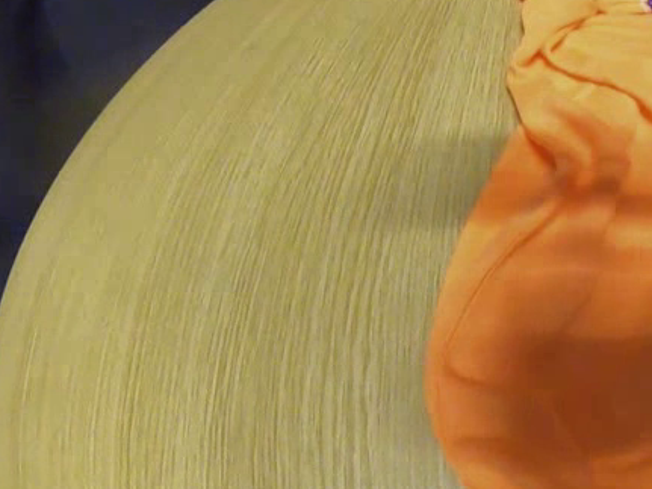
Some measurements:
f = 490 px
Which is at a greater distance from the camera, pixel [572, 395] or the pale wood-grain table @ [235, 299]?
pale wood-grain table @ [235, 299]

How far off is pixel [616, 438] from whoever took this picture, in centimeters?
11.3

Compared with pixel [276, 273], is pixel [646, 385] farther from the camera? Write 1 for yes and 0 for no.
0

